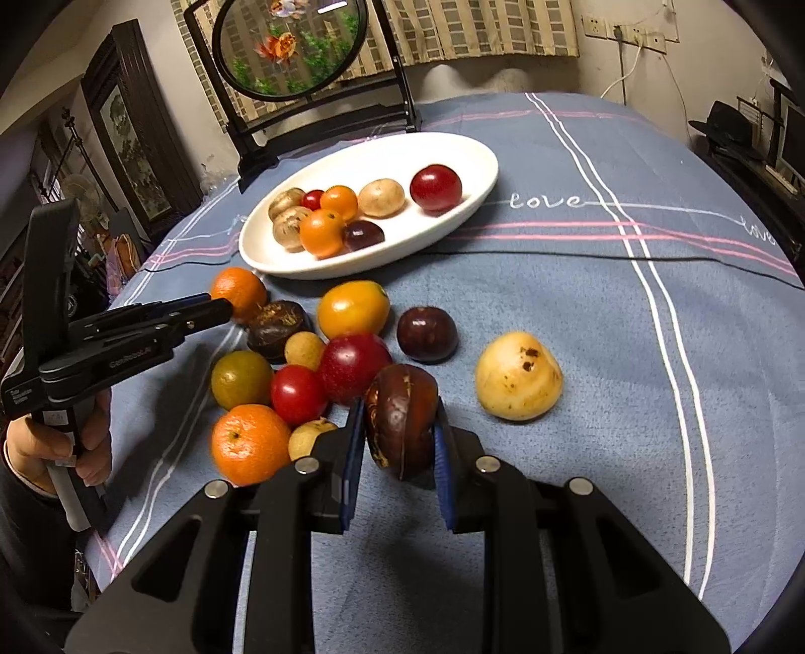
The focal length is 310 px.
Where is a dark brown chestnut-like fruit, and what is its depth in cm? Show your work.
Position in the image: (401, 417)
Edge pixels: (366, 417), (432, 424)
Size in the image = √((432 - 366)² + (424 - 417)²) = 66 px
True size ≈ 2.2 cm
Distance = focal length × true size / size in the image = 310 × 2.2 / 66 = 10.3 cm
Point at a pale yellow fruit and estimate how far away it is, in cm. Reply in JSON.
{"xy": [518, 375], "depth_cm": 11.4}
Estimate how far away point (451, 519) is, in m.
0.064
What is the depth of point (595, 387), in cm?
12.6
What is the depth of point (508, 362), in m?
0.117
